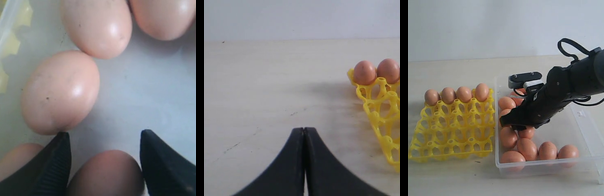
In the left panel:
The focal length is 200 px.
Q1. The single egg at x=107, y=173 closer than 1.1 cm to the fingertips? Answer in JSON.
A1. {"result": false}

